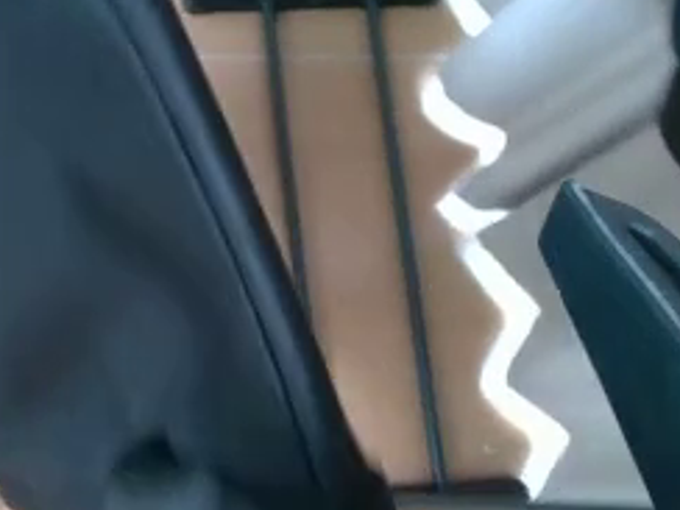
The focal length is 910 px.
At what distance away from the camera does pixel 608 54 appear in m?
1.10

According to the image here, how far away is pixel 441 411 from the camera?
1.28m

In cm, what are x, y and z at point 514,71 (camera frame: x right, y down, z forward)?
(22.0, -24.3, 125.1)

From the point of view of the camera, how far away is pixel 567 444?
4.186 ft

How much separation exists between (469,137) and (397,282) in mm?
260

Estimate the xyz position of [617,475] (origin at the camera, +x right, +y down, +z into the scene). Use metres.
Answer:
(0.313, 0.256, 1.123)

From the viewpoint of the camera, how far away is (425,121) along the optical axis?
1.39 m

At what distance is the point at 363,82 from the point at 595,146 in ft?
1.34

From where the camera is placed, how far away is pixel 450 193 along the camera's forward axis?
1.37 meters

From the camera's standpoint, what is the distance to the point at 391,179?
4.422 ft

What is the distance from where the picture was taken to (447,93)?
1.41m

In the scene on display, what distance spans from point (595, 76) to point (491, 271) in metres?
0.34

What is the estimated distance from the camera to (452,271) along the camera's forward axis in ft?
4.40

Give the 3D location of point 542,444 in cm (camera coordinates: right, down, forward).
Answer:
(26.6, 26.0, 130.4)

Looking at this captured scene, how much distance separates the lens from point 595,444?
1.21 meters
